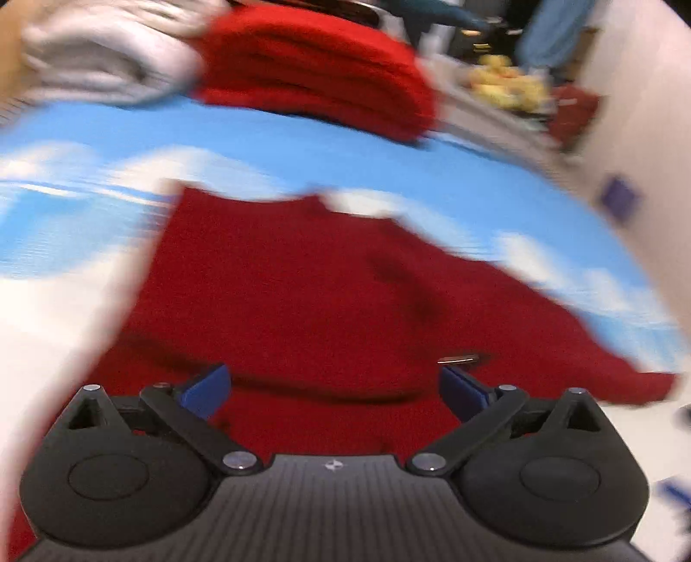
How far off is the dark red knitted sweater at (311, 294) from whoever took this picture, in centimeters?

26.8

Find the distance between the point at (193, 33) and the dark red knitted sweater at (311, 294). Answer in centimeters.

69.6

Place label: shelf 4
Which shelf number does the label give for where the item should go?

The label says the item should go on shelf 4.

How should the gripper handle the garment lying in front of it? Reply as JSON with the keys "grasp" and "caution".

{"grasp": "pinch an edge of the fabric gently between both fingers", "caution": "lift slowly so the cloth does not bunch up, and avoid catching the sheet underneath"}

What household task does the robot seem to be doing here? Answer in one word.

Folding

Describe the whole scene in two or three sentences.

A dark red garment is spread out on a bed covered with a blue and cream patterned sheet, with a black two-fingered gripper in the foreground. A bright red folded blanket and some pale bedding sit at the far end of the bed. Some blurry items, including something yellow, are in the background near the wall.

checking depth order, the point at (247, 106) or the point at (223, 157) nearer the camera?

point at (223, 157)

